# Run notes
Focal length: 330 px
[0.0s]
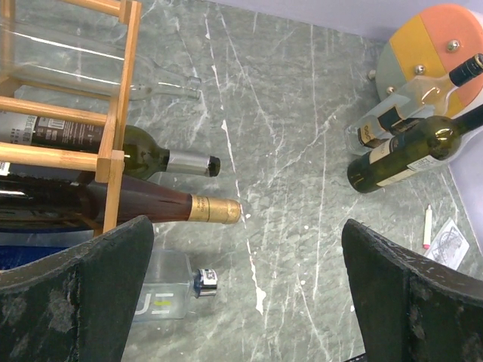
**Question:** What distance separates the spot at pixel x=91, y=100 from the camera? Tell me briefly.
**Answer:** 49.4cm or so.

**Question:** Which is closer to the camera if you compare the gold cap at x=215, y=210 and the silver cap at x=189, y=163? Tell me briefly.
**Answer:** The gold cap is the nearer one.

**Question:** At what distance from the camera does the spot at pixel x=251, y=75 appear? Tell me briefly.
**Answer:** The camera is 63.8cm from the spot at pixel x=251, y=75.

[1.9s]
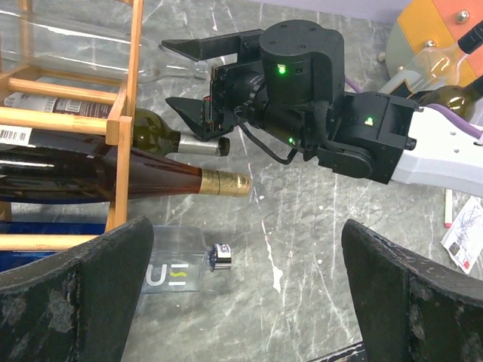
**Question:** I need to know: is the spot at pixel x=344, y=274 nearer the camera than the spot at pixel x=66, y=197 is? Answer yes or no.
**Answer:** No.

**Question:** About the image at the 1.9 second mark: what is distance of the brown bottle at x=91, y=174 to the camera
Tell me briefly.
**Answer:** Around 31.1cm.

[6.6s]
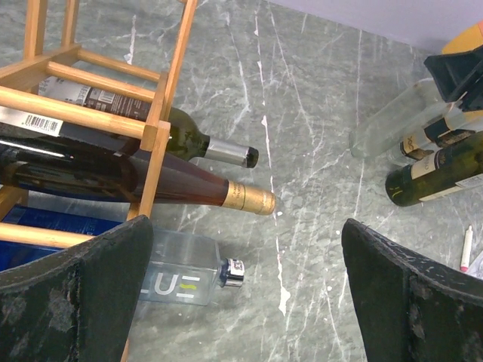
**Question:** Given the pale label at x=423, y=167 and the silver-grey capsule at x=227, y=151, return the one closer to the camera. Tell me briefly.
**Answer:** The silver-grey capsule, I think.

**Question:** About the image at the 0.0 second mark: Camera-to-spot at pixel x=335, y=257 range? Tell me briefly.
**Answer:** Approximately 57.0cm.

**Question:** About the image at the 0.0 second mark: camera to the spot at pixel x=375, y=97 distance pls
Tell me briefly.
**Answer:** Close to 77.3cm.

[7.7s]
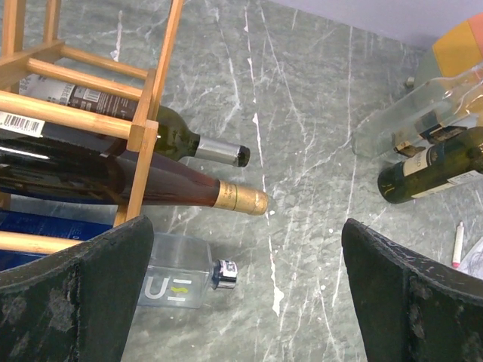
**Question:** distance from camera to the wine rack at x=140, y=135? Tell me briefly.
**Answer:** Estimated at 22.6cm.

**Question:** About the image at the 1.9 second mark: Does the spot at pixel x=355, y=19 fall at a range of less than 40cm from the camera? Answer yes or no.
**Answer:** No.

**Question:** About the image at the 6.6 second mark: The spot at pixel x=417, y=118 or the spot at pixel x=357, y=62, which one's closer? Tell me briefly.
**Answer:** I'd say the spot at pixel x=417, y=118.

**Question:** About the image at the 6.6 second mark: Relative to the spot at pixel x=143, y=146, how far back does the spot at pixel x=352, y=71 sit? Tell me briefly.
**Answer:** The spot at pixel x=352, y=71 is 45.5cm farther back.

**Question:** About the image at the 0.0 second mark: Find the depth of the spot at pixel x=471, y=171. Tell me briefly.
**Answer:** Approximately 80.4cm.

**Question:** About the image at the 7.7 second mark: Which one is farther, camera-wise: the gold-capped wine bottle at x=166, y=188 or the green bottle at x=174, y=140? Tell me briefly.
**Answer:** The green bottle is deeper.

